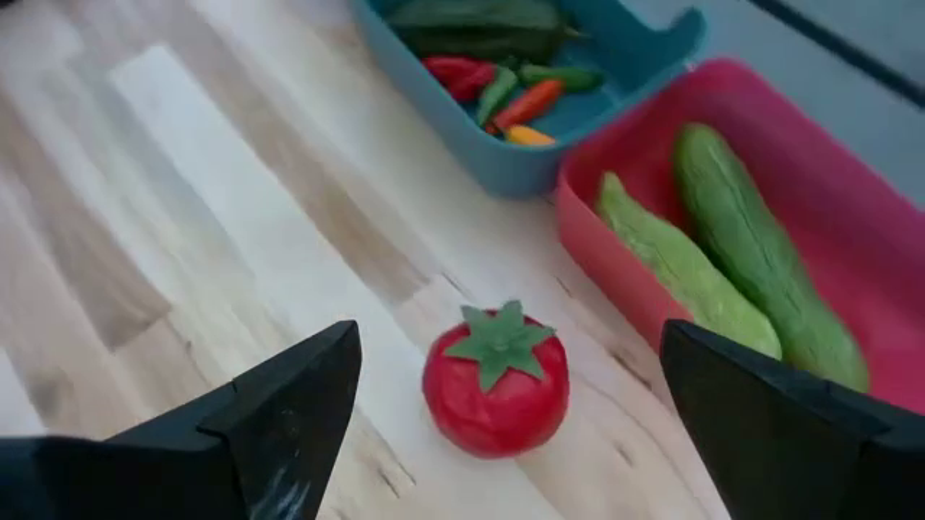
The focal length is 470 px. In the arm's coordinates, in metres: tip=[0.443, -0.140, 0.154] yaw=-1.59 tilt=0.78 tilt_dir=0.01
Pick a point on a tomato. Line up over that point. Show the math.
Tomato: at (496, 369)
Where the gripper would land: (498, 396)
Offset right in the picture ~ -0.001 m
Offset up in the picture ~ 0.011 m
Picture right, in the arm's axes = (cos(yaw), sin(yaw)) = (cos(-1.59), sin(-1.59)) = (-0.019, -1.000)
Picture up, in the arm's axes = (-sin(yaw), cos(yaw)) = (1.000, -0.019)
Move = offset right * picture right + offset up * picture up = -0.001 * (-0.019, -1.000) + 0.011 * (1.000, -0.019) = (0.011, 0.001) m
New position = tip + move = (0.443, -0.140) + (0.011, 0.001) = (0.454, -0.139) m
Distance to move = sqrt(0.011**2 + 0.001**2) = 0.011 m
Already lined up (within 0.02 m)? 0.011 < 0.02, so yes
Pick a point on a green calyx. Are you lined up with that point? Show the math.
Green calyx: at (502, 340)
Where the gripper would land: (498, 396)
Offset right in the picture ~ 0.002 m
Offset up in the picture ~ 0.024 m
Picture right, in the arm's axes = (cos(yaw), sin(yaw)) = (cos(-1.59), sin(-1.59)) = (-0.019, -1.000)
Picture up, in the arm's axes = (-sin(yaw), cos(yaw)) = (1.000, -0.019)
Move = offset right * picture right + offset up * picture up = 0.002 * (-0.019, -1.000) + 0.024 * (1.000, -0.019) = (0.024, -0.002) m
New position = tip + move = (0.443, -0.140) + (0.024, -0.002) = (0.467, -0.142) m
Distance to move = sqrt(0.024**2 + (-0.002)**2) = 0.024 m
Lined up (within 0.02 m)? 0.024 >= 0.02, so no
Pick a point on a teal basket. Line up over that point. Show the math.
Teal basket: at (640, 55)
Where the gripper would land: (498, 396)
Offset right in the picture ~ 0.091 m
Offset up in the picture ~ 0.204 m
Picture right, in the arm's axes = (cos(yaw), sin(yaw)) = (cos(-1.59), sin(-1.59)) = (-0.019, -1.000)
Picture up, in the arm's axes = (-sin(yaw), cos(yaw)) = (1.000, -0.019)
Move = offset right * picture right + offset up * picture up = 0.091 * (-0.019, -1.000) + 0.204 * (1.000, -0.019) = (0.202, -0.095) m
New position = tip + move = (0.443, -0.140) + (0.202, -0.095) = (0.645, -0.235) m
Distance to move = sqrt(0.202**2 + (-0.095)**2) = 0.223 m
Already lined up (within 0.02 m)? 0.223 >= 0.02, so no
